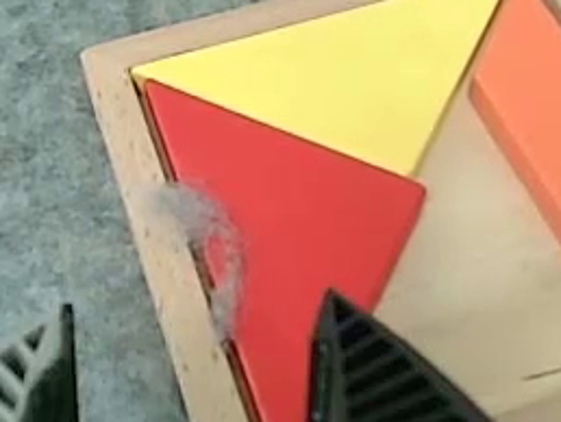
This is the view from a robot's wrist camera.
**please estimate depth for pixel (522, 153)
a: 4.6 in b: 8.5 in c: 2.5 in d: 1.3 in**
b

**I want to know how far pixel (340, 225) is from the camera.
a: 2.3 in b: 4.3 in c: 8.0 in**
c

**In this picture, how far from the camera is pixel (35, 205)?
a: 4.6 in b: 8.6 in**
b

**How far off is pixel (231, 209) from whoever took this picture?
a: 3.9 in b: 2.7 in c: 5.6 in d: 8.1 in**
d

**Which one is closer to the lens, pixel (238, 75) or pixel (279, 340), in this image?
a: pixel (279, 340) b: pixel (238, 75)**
a

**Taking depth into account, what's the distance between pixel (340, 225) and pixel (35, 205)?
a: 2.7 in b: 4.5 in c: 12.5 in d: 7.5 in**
a

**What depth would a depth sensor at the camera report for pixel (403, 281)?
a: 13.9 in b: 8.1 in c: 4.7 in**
b

